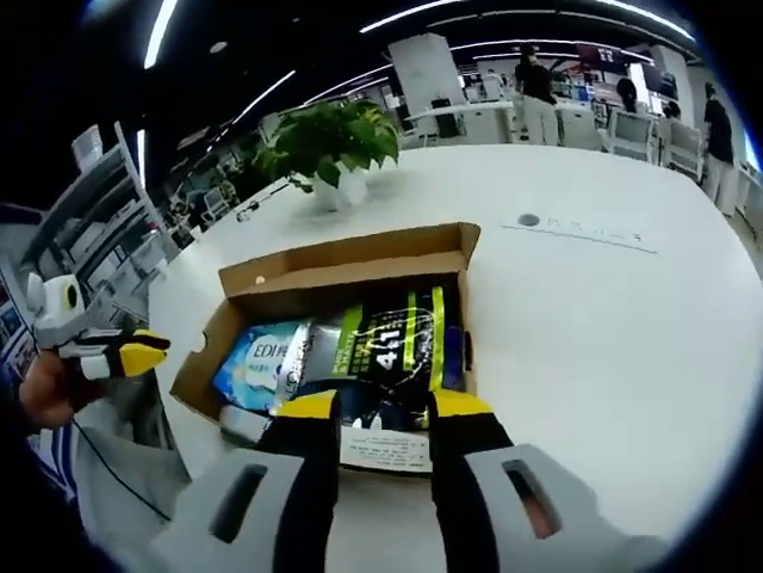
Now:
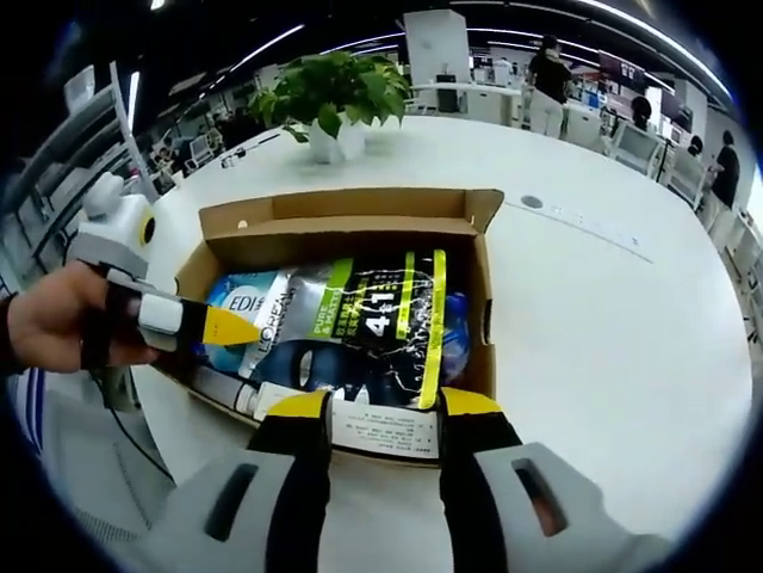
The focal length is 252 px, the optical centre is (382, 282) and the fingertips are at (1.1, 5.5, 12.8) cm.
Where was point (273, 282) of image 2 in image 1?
[295, 331]
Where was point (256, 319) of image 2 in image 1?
[283, 365]
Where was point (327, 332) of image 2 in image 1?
[344, 371]
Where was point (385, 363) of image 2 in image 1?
[395, 393]
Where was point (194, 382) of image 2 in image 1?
[225, 420]
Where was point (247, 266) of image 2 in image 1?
[267, 317]
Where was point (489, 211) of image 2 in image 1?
[470, 246]
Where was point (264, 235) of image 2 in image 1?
[278, 291]
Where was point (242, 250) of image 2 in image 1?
[261, 304]
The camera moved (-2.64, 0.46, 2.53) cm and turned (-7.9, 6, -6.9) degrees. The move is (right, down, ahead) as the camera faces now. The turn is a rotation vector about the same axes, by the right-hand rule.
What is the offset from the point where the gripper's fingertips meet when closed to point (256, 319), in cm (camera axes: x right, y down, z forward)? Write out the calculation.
Match in image 1: (283, 365)
Lens distortion: small
With the camera's turn undone = (283, 365) rotated by (7.9, -6, 6.9) degrees = (247, 317)
Disparity in x = 247 - 256 = -9 px, too small to triangulate
Estimated depth ≈ 20.7 cm
Right of the camera ≈ -11.5 cm
Down from the camera ≈ 3.4 cm
Offset = (right, down, depth) - fingertips = (-11.5, 3.4, 20.7) - (1.1, 5.5, 12.8) = (-12.6, -2.1, 7.9) cm
Is that point where the fingertips would close? no
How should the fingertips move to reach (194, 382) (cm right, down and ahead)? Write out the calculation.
Match in image 1: (225, 420)
Lens distortion: too large to triangulate
Estimated depth ≈ 18.0 cm
Right of the camera ≈ -18.4 cm
Down from the camera ≈ 9.8 cm
Offset = (right, down, depth) - fingertips = (-18.4, 9.8, 18.0) - (1.1, 5.5, 12.8) = (-19.5, 4.3, 5.2) cm
Is that point where the fingertips would close? no
